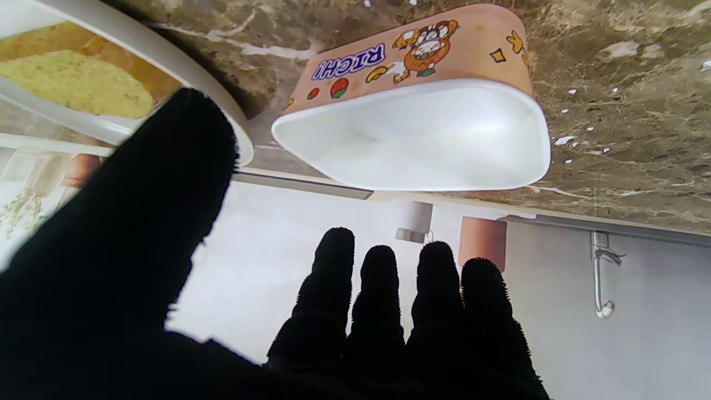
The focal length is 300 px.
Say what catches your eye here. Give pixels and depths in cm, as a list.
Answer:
- bread [71,84]: 25.2 cm

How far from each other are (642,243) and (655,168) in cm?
31.2

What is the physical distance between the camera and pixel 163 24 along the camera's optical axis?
20.9 centimetres

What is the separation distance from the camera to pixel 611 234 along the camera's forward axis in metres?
0.49

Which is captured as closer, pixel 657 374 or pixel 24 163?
pixel 657 374

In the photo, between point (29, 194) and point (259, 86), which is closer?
point (259, 86)

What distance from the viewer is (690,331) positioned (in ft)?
1.43

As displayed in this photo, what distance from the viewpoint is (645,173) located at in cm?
27.0

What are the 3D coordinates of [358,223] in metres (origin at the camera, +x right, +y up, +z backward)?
(0.003, -0.031, -0.548)

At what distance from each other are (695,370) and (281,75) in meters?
0.67

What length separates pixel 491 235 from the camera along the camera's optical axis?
1.695ft

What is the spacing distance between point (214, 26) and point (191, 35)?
0.02 m

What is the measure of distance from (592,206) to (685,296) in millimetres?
269

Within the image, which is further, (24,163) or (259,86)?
(24,163)

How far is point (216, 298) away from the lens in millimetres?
538

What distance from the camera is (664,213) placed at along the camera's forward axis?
0.34m

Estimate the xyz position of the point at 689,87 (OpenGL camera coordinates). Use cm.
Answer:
(19.1, 6.8, -17.0)

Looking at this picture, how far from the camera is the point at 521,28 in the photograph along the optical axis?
0.15 metres
